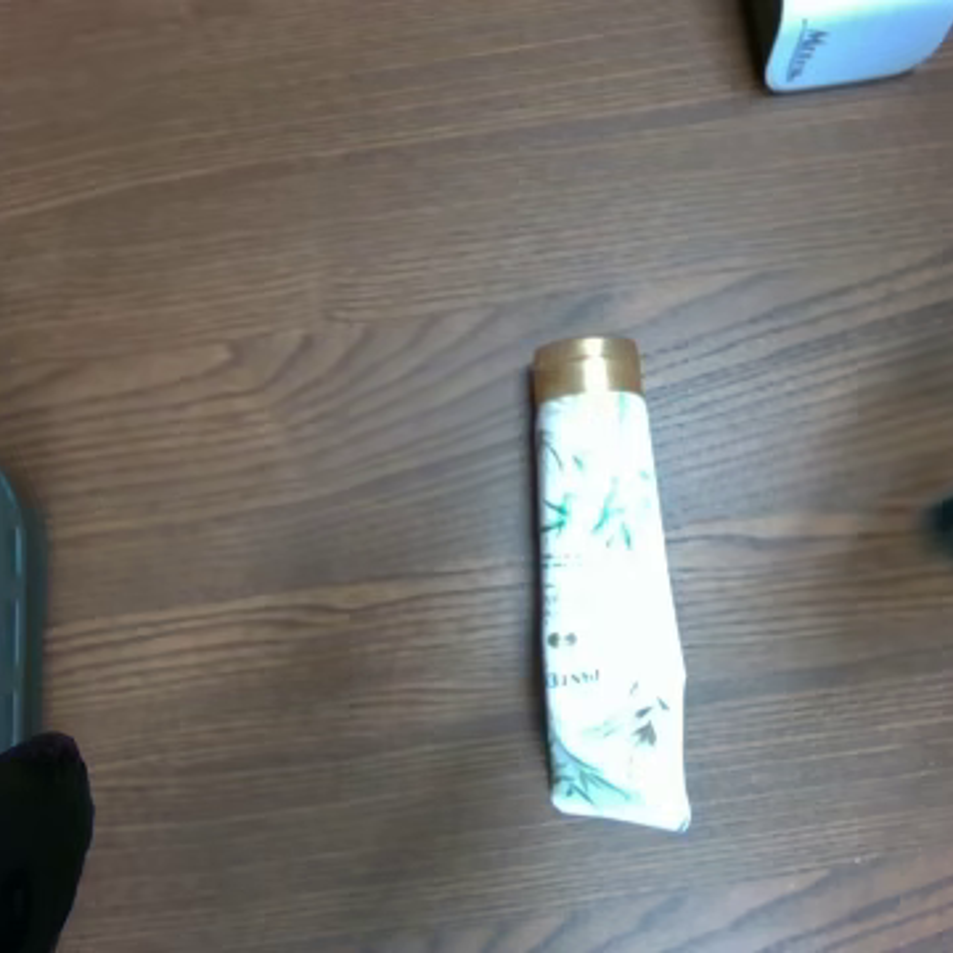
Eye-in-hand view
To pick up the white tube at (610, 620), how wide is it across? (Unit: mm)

About 53 millimeters

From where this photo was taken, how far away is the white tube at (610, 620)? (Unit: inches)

About 14.0 inches

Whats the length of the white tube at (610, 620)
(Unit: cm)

About 20.3 centimeters

